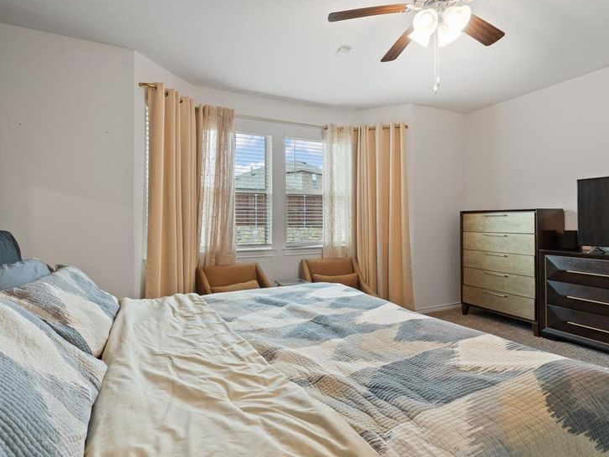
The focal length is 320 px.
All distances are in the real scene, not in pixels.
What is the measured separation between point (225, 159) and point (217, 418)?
114 inches

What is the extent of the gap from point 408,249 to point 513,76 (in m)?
2.06

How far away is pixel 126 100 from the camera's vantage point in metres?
2.62

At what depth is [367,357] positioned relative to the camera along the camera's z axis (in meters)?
1.16

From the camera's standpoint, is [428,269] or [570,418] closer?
[570,418]

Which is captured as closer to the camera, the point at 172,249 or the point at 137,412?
the point at 137,412

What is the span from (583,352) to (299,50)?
353 cm

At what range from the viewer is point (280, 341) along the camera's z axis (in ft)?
4.27

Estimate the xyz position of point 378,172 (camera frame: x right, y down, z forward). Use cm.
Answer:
(90, -67, 388)

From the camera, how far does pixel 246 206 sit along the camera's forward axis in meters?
3.62

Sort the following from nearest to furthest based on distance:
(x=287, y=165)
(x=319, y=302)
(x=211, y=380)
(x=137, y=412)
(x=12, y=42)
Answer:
(x=137, y=412) → (x=211, y=380) → (x=319, y=302) → (x=12, y=42) → (x=287, y=165)

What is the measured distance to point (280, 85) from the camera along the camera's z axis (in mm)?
3330

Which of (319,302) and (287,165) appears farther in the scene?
(287,165)

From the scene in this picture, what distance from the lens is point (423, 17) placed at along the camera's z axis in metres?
1.77

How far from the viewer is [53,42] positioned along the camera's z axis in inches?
94.4

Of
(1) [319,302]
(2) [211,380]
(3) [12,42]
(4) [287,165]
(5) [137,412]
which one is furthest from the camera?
(4) [287,165]

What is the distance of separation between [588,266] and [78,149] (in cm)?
432

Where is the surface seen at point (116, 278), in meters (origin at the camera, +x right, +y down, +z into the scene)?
(-1.50, 0.40, 2.61)

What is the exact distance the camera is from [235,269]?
3349 mm

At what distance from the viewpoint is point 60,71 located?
242cm

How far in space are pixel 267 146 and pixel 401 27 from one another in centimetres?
189

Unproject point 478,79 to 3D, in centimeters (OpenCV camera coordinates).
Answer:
(176, -150, 321)

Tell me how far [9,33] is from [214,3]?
151 cm
